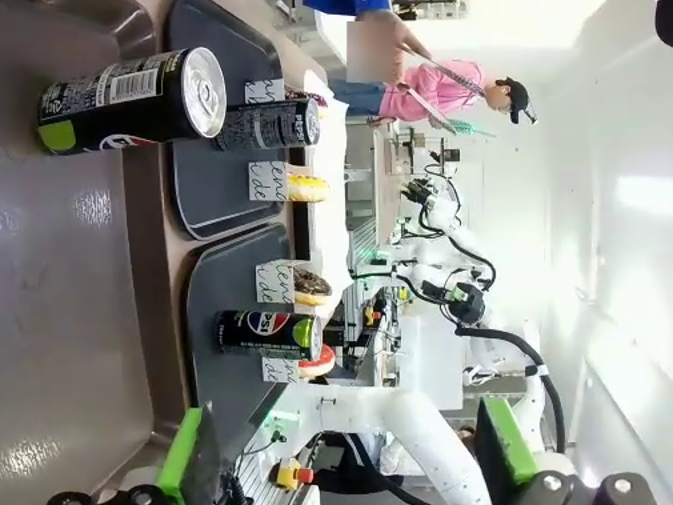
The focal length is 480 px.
point column 577, row 124 observed depth - 3.4 m
spatial distance point column 547, row 29 to point column 57, row 104 - 4.1 m
distance camera to the black trays located at column 203, row 157 - 0.5 m
point column 392, row 177 distance from viewpoint - 3.0 m
